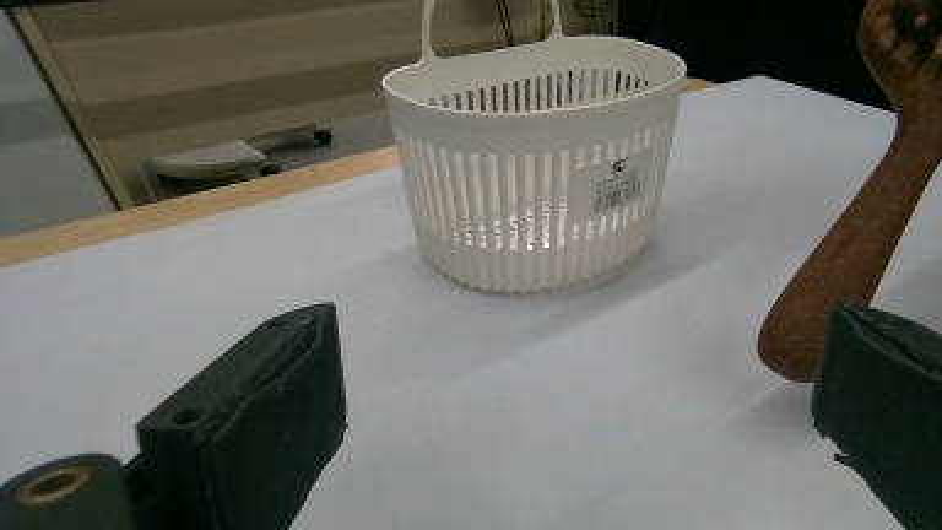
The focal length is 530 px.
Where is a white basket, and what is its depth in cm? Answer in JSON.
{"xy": [533, 123], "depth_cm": 22.2}
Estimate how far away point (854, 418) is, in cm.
8.3
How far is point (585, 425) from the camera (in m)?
0.215
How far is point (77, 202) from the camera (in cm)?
113.7
